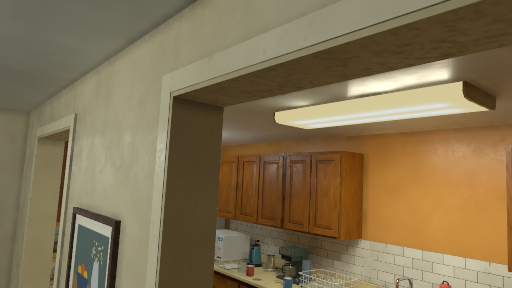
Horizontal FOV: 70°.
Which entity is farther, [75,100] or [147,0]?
[75,100]

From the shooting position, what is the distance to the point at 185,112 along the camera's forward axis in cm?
105.8

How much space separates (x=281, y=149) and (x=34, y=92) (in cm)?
256.7

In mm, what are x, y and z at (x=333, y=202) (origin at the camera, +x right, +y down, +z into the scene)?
(669, 505, 3180)

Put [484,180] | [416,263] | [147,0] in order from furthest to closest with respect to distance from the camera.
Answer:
[416,263], [484,180], [147,0]

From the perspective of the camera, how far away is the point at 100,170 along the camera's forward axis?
149.4 cm

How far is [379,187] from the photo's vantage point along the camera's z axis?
3.206 metres

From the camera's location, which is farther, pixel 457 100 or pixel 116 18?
pixel 457 100

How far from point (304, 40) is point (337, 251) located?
10.263 feet

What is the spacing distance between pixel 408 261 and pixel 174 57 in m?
2.637

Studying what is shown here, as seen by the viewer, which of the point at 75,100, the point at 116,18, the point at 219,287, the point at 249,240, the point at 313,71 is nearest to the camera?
the point at 313,71

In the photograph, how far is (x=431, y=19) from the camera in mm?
489

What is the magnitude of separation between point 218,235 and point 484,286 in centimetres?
260.3

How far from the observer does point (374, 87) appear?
5.833ft

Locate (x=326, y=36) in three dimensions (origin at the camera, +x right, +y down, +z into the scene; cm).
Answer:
(11.7, -17.9, 61.4)

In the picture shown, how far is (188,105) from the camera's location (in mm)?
1066

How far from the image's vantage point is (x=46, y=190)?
2.628 meters

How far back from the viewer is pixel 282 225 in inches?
143.22

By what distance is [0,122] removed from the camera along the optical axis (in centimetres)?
294.0

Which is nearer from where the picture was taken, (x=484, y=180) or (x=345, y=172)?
(x=484, y=180)

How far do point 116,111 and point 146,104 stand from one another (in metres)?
0.284

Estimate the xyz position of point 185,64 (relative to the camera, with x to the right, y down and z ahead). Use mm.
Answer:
(-196, -221, 1022)

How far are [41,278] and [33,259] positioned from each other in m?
0.149
